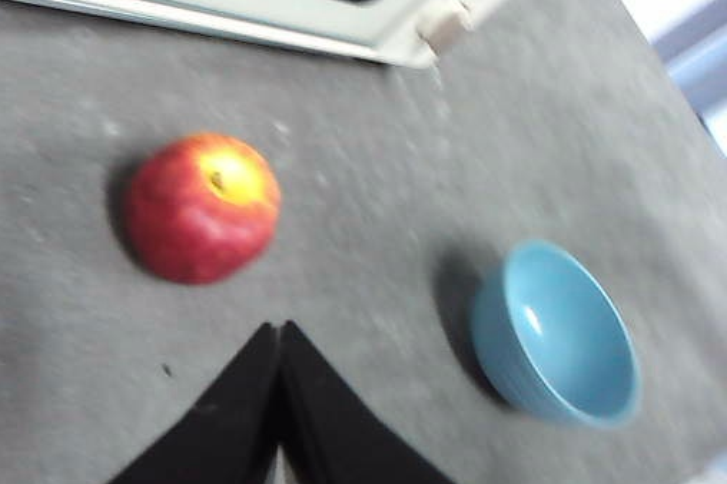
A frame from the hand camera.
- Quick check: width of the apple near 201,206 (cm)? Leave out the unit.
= 7.8
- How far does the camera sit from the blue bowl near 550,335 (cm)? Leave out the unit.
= 47.5
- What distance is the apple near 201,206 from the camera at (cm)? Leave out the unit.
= 29.5
